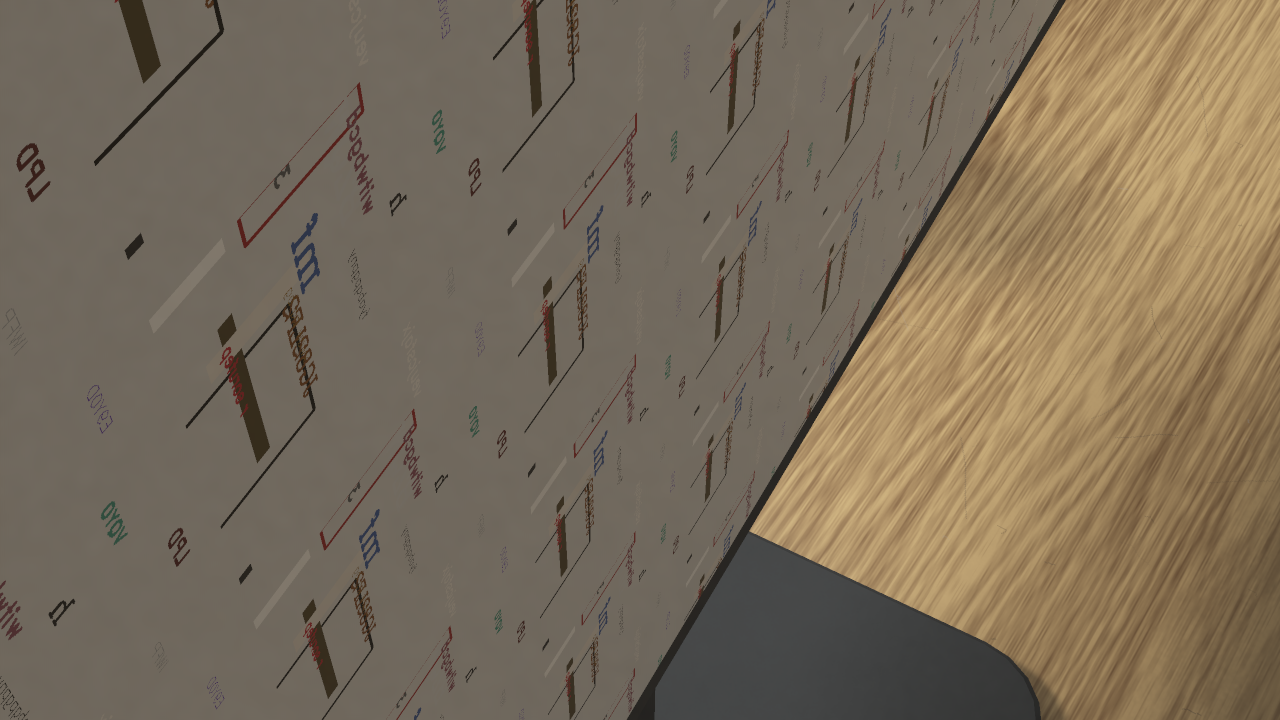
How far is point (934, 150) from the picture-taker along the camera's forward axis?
465 mm

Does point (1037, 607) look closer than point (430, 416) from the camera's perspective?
No

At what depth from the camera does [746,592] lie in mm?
548

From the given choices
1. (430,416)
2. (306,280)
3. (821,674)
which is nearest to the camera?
(306,280)

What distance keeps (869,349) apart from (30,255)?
48.2cm

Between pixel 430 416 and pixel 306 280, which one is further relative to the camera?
pixel 430 416

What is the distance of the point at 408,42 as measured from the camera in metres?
0.19

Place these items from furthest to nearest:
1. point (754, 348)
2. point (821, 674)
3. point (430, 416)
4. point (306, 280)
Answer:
point (821, 674) > point (754, 348) > point (430, 416) > point (306, 280)

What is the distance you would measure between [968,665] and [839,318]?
142 millimetres

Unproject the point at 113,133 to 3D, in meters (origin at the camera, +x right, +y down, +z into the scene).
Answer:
(-0.042, -0.018, 0.150)

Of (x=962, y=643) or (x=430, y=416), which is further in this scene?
(x=962, y=643)

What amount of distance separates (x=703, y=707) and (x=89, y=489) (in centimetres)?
37.4

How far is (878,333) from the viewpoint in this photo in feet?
2.02

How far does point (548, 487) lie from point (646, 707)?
0.19m

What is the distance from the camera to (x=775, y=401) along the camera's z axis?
0.42 metres

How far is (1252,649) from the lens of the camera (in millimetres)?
549

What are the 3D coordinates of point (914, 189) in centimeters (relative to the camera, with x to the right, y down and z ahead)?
(6.8, -4.2, 46.2)

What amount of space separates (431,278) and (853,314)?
250mm

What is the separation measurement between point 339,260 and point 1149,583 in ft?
1.37

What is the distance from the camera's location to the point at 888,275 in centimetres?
47.7

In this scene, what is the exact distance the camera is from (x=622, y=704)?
40.0 centimetres

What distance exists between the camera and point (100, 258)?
15.6 centimetres

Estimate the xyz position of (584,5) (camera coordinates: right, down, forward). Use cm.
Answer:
(-0.7, -4.3, 22.7)
